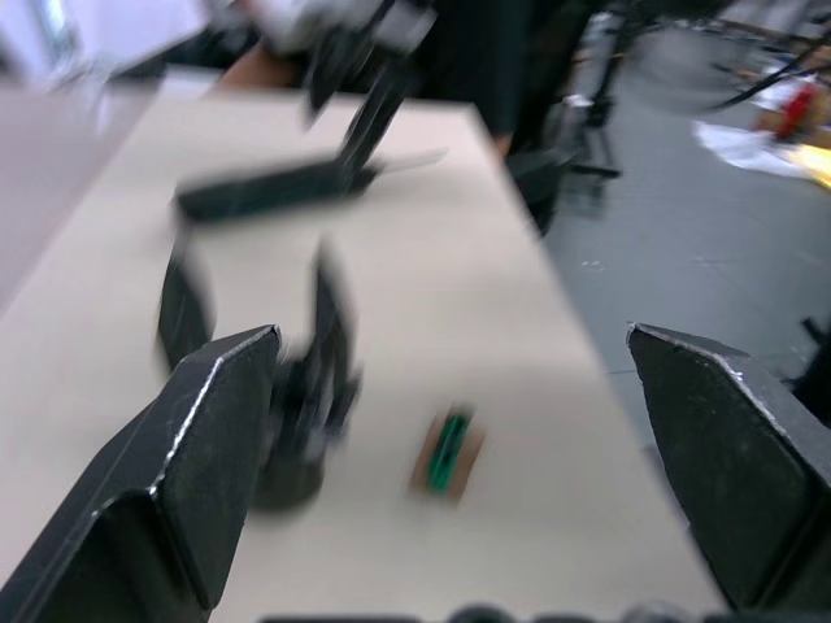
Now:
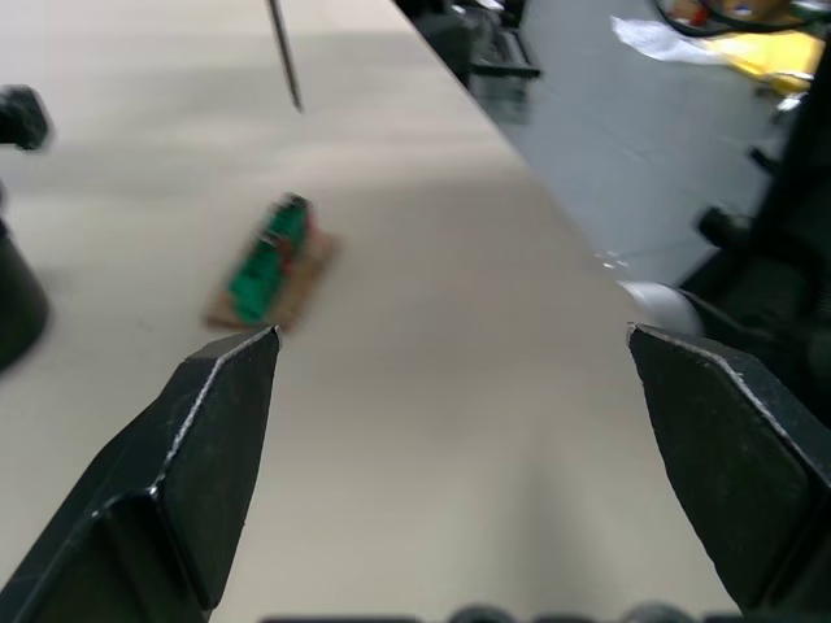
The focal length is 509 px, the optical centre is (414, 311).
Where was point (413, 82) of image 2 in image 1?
[525, 284]
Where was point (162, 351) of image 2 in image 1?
[377, 513]
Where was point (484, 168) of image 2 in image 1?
[576, 379]
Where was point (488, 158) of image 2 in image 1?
[579, 371]
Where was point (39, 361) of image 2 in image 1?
[308, 510]
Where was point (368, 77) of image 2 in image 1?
[492, 276]
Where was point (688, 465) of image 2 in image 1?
on the gripper
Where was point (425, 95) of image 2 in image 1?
[534, 299]
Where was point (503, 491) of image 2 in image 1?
out of view
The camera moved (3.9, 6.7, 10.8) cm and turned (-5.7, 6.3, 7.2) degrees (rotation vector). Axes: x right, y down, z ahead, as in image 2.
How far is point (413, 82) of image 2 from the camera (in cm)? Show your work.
Match in image 1: (525, 284)
Lens distortion: small
With the camera's turn undone = (525, 284) rotated by (5.7, -6.3, -7.2) degrees = (461, 224)
Parallax in y = 224 - 82 = 142 px
Pixels from centre = 224 - 311 = -87 px
Depth = (focal length * move down - pixels from centre * move ahead) / parallax = (509 * 6.7 - (-87) * 10.8) / 142 = (3410.3 - (-939.6)) / 142 = 4349.9 / 142 = 30.6 cm
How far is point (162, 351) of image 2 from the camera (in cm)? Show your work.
Match in image 1: (377, 513)
Lens distortion: small
With the camera's turn undone = (377, 513) rotated by (5.7, -6.3, -7.2) degrees = (344, 465)
Parallax in x = 344 - 162 = 182 px
Pixels from centre = 344 - 414 = -70 px
Depth = (focal length * move right - pixels from centre * move ahead) / parallax = (509 * 3.9 - (-70) * 10.8) / 182 = (1985.1 - (-756)) / 182 = 2741.1 / 182 = 15.1 cm
